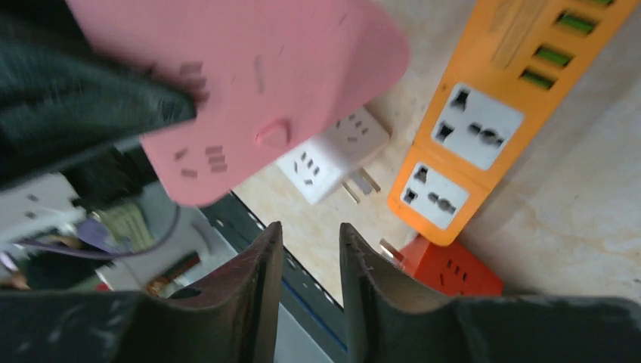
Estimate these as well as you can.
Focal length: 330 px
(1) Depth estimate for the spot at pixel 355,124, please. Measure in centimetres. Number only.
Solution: 21.4
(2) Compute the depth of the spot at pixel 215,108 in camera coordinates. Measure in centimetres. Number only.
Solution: 12.9
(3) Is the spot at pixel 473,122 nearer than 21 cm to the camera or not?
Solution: yes
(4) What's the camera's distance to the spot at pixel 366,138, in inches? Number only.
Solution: 8.3
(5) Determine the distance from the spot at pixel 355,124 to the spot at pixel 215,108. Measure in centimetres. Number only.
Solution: 10.7
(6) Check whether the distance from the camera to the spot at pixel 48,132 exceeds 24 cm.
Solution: no
